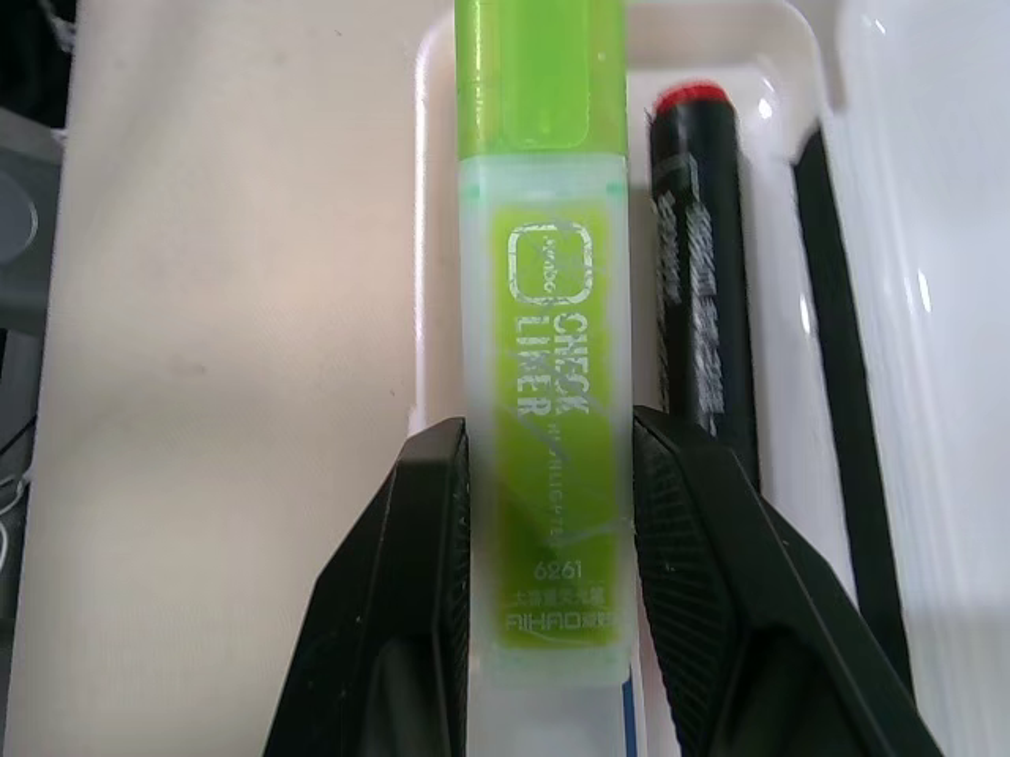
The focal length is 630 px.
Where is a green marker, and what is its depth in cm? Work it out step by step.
Pixel: (538, 62)
Opposite edges: (464, 343), (628, 340)
Span in the image = sqrt((628 - 464)^2 + (343 - 340)^2) = 164 px
Physical span: about 2.2 cm
Depth = focal length * physical span / span in the image = 630 * 2.2 / 164 = 8.5 cm
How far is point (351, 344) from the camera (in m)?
0.146
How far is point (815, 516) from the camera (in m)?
0.132
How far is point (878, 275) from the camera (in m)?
0.132
